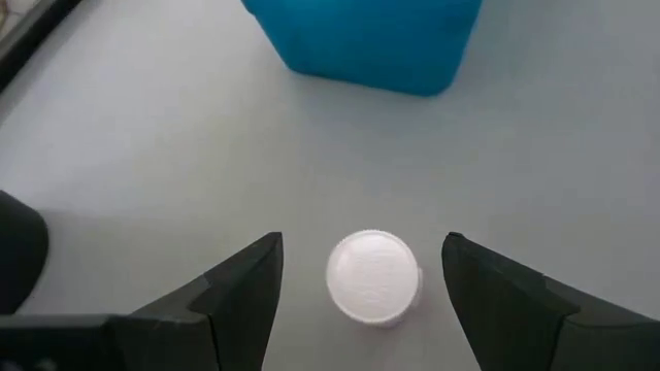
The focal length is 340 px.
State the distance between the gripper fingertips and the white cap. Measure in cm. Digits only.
2.1
